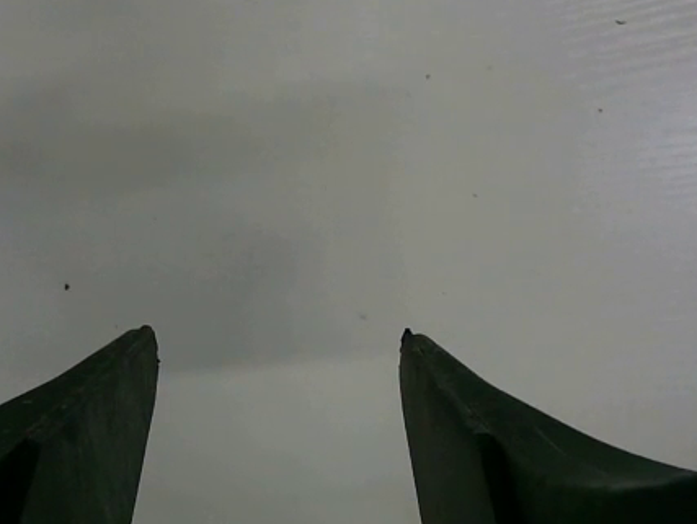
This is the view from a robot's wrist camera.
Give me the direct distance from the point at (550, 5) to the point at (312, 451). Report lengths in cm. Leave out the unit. 18.5
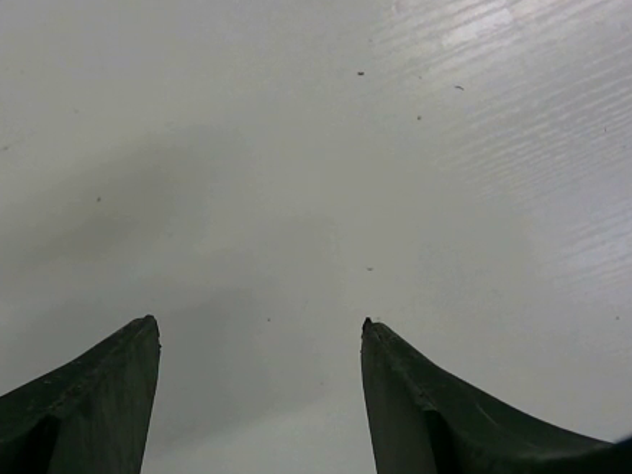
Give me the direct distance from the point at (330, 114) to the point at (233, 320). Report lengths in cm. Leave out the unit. 10.4
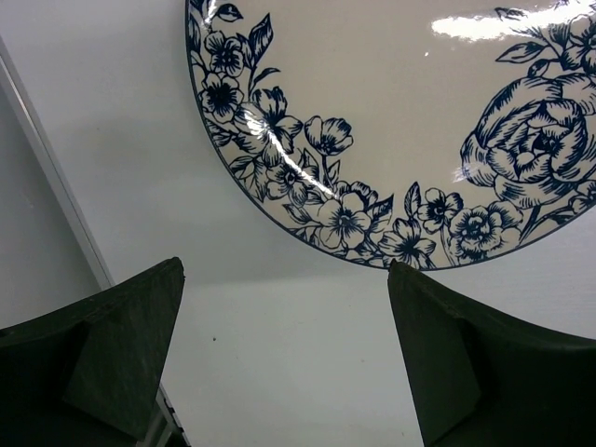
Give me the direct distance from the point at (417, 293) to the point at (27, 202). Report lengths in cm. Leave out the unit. 27.7
